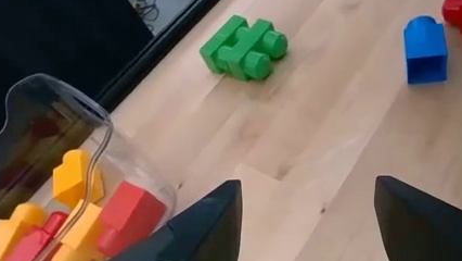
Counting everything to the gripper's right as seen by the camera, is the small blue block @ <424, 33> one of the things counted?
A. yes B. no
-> A
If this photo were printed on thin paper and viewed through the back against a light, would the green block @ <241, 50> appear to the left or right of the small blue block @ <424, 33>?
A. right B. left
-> A
